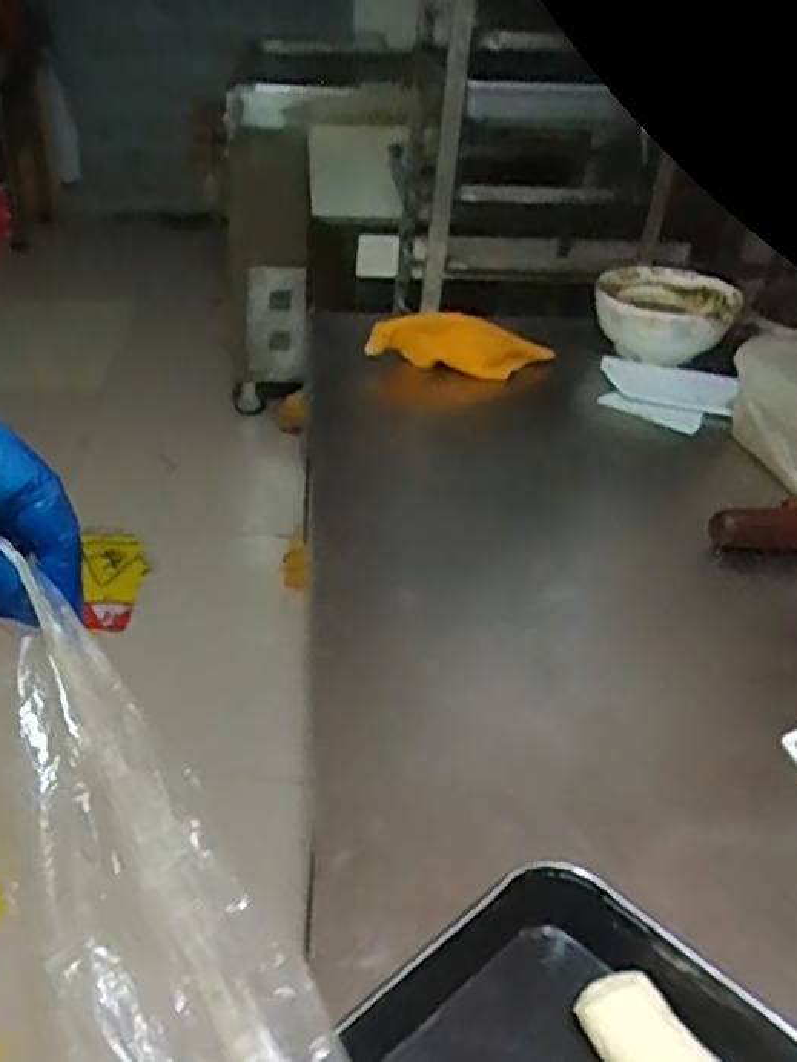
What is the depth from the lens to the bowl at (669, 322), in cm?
129.7
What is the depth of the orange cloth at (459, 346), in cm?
124.9
